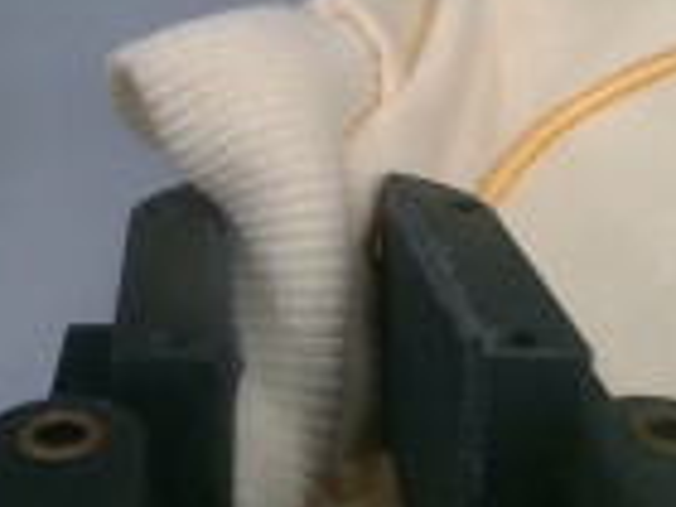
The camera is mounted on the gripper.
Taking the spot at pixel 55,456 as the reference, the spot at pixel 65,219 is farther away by 13.8 cm.
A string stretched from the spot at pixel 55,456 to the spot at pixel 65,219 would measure 14.4 cm.
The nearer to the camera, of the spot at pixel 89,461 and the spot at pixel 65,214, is the spot at pixel 89,461.
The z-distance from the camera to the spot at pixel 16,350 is 18.8 cm.
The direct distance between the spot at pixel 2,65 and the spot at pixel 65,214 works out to 4.2 cm.
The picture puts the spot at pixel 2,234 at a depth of 20.0 cm.
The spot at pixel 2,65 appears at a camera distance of 22.1 cm.
